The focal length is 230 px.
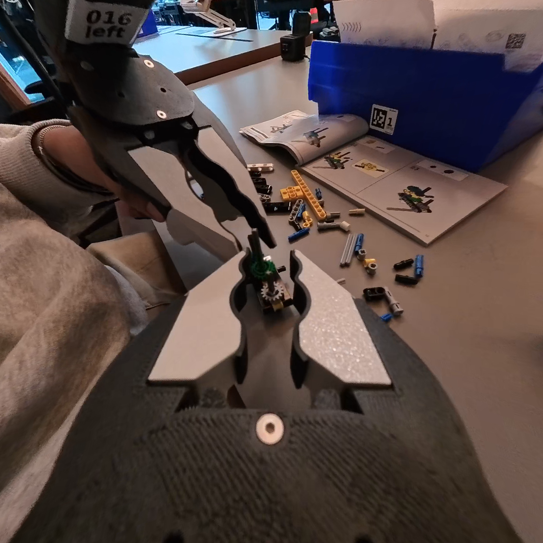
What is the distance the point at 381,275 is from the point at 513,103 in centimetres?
19.4

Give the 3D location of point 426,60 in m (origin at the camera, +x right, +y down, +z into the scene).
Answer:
(0.159, -0.217, 0.235)

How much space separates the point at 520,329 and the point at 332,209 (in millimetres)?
180

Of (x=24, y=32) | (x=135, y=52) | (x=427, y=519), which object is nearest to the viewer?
(x=427, y=519)

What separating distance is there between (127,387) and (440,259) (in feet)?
0.771

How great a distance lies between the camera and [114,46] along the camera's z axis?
0.470ft

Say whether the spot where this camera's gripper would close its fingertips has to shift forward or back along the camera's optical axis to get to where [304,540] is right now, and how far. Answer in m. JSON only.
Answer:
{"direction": "back", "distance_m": 0.116}

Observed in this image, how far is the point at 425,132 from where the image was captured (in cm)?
27.5

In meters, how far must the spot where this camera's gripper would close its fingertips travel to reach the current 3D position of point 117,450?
0.121

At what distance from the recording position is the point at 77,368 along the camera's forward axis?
0.455 feet

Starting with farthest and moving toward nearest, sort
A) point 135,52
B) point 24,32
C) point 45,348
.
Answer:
point 24,32, point 135,52, point 45,348

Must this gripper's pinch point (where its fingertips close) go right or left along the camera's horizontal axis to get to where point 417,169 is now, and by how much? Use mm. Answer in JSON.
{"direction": "right", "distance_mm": 176}

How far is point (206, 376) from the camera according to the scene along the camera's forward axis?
6.4 cm

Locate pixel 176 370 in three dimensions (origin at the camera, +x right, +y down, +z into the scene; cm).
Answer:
(-2.7, 2.9, 6.6)

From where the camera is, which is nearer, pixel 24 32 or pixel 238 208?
pixel 238 208

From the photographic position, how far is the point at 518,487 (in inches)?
4.42

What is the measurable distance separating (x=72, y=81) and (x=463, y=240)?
0.307 meters

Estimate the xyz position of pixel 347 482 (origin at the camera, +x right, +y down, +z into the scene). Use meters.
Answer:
(0.014, 0.039, 0.042)

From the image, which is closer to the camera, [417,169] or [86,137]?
[86,137]

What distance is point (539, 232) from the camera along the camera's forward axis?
202mm

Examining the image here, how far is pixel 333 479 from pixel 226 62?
967mm

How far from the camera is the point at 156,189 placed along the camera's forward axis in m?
0.137

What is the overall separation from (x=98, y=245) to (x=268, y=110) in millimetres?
405

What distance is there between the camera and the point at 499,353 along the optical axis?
149 millimetres

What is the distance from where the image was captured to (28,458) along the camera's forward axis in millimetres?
113

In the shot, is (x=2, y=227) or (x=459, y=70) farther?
(x=459, y=70)

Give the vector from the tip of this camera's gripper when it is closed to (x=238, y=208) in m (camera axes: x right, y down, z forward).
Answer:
(-0.027, -0.036, 0.031)
